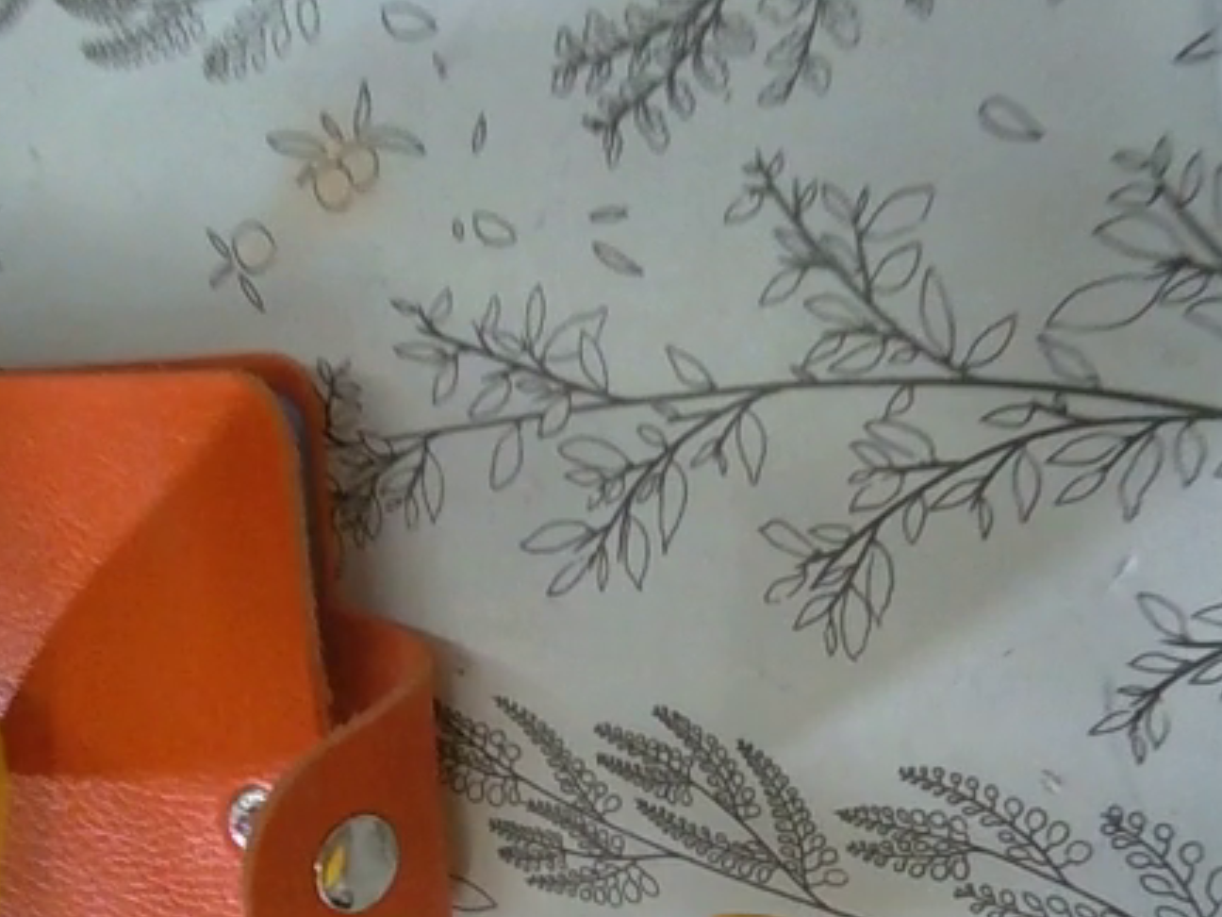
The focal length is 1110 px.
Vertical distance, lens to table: 4.2 inches.
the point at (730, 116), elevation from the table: 0.0 inches.
